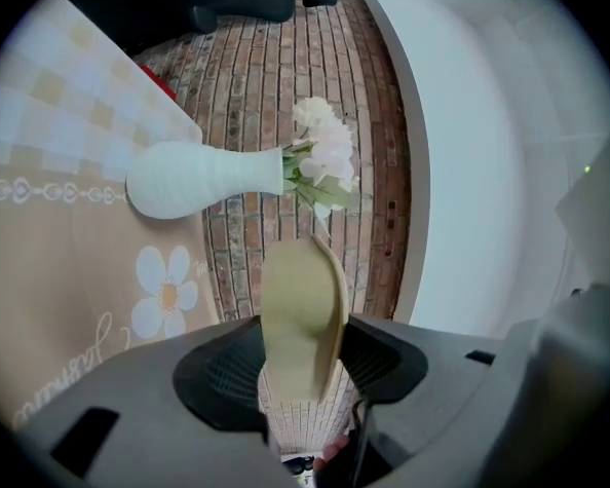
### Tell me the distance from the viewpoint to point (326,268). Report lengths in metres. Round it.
About 0.08 metres.

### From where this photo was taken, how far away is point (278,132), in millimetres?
About 460 millimetres.

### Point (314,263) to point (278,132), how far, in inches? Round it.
About 22 inches.

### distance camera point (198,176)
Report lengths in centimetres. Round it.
About 14 centimetres.

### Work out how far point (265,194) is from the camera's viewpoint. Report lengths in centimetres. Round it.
About 50 centimetres.

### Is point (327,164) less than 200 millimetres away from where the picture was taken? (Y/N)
Y.

